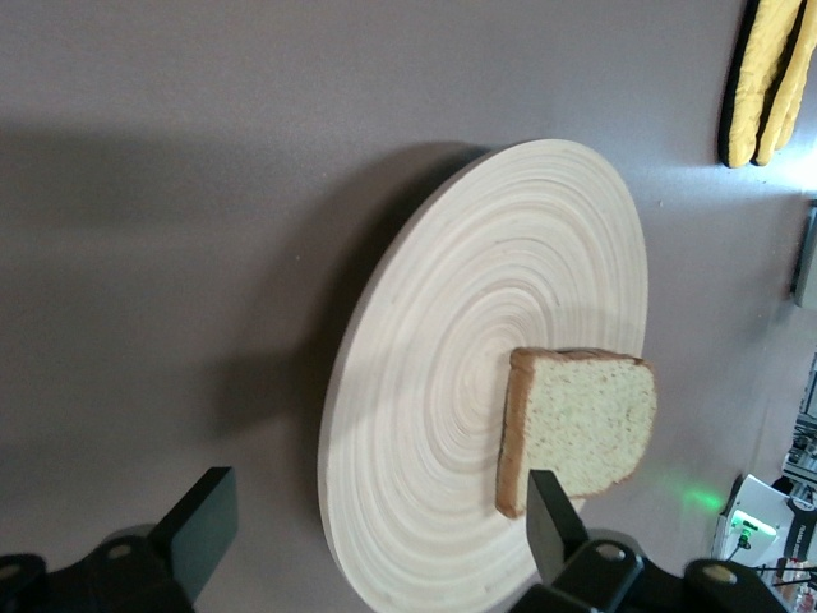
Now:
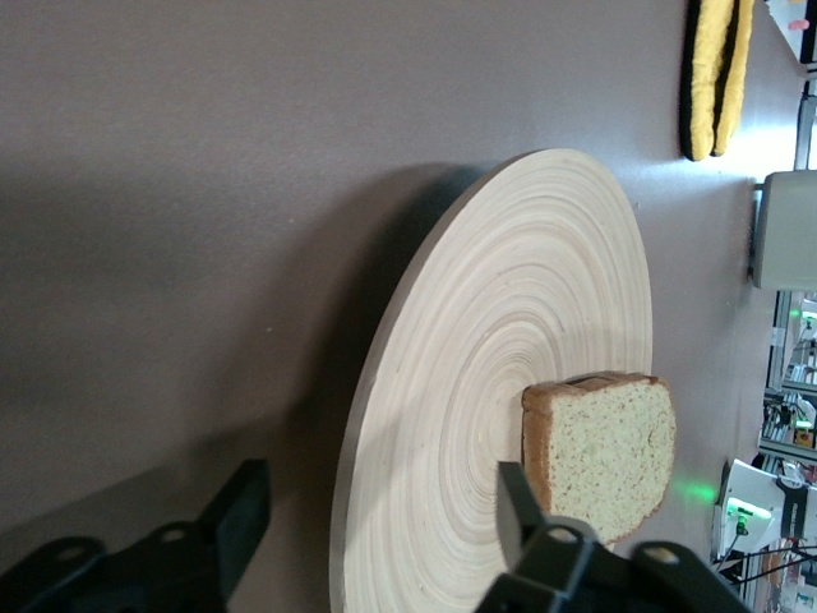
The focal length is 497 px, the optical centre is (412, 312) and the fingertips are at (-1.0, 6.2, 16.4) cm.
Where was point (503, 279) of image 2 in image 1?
[501, 247]
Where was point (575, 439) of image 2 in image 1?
[553, 399]
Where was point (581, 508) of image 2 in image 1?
[551, 461]
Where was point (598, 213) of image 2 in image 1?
[599, 202]
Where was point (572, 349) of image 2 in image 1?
[565, 322]
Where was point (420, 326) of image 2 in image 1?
[416, 271]
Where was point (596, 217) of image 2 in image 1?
[597, 205]
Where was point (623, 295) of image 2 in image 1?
[620, 281]
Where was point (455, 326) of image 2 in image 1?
[450, 279]
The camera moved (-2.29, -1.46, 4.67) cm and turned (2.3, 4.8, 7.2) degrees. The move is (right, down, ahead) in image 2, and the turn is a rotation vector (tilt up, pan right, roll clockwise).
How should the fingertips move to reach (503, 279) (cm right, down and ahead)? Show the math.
In image 1: (501, 247)
Lens distortion: small
Without the rotation = (501, 247) rotated by (-2.3, -4.8, -7.2) degrees = (451, 260)
Shift in x = 451 - 503 = -52 px
Pixels from centre = 451 - 412 = 39 px
Depth = (focal length · move right - pixels from centre · move ahead) / shift = (497 · (-2.29) - 39 · 4.67) / (-52) = (-1138.13 - 182.13) / (-52) = -1320.26 / (-52) = 25.4 cm
Right of the camera = (x - centre x) · depth / focal length = (503 - 412) · 25.4 / 497 = 4.7 cm
Down from the camera = (y - centre y) · depth / focal length = (279 - 312) · 25.4 / 497 = -1.7 cm
From the fingertips = (right, down, depth) - fingertips = (4.7, -1.7, 25.4) - (-1.0, 6.2, 16.4) = (5.7, -7.9, 9.0) cm
Between the fingers? no
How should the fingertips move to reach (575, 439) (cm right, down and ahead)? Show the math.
In image 1: (553, 399)
Lens distortion: small
Without the rotation = (553, 399) rotated by (-2.3, -4.8, -7.2) degrees = (521, 402)
Shift in x = 521 - 575 = -54 px
Pixels from centre = 521 - 412 = 109 px
Depth = (focal length · move right - pixels from centre · move ahead) / shift = (497 · (-2.29) - 109 · 4.67) / (-54) = (-1138.13 - 509.03) / (-54) = -1647.16 / (-54) = 30.5 cm
Right of the camera = (x - centre x) · depth / focal length = (575 - 412) · 30.5 / 497 = 10.0 cm
Down from the camera = (y - centre y) · depth / focal length = (439 - 312) · 30.5 / 497 = 7.8 cm
From the fingertips = (right, down, depth) - fingertips = (10.0, 7.8, 30.5) - (-1.0, 6.2, 16.4) = (11.0, 1.6, 14.1) cm
Between the fingers? no
